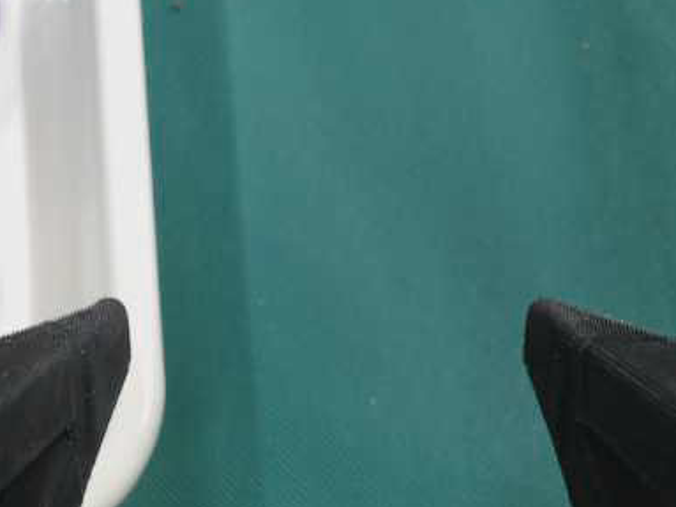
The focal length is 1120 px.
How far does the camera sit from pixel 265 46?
0.936 feet

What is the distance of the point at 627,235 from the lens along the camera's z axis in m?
0.264

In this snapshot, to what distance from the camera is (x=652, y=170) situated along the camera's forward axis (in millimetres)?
268

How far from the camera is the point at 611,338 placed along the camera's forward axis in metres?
0.137

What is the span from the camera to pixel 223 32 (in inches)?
11.31

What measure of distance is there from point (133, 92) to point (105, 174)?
0.062ft

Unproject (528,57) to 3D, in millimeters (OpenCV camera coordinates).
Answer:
(47, -48, 279)

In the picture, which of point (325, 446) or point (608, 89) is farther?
point (608, 89)

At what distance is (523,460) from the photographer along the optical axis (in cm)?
25.1

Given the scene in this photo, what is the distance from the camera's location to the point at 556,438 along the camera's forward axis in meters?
0.150

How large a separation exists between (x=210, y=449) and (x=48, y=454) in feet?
0.382

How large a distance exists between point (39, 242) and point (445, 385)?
0.104 meters

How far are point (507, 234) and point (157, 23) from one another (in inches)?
4.12

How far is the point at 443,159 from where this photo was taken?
273mm

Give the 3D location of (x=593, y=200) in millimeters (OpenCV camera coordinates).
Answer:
(60, -12, 267)

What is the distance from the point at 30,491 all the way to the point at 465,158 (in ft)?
0.526

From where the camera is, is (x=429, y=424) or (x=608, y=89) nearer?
(x=429, y=424)

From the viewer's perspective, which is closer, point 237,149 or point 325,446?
point 325,446

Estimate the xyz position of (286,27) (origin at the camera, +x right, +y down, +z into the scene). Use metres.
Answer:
(-0.013, -0.057, 0.286)

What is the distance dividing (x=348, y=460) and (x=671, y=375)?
141 millimetres

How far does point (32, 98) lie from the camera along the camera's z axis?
284 millimetres
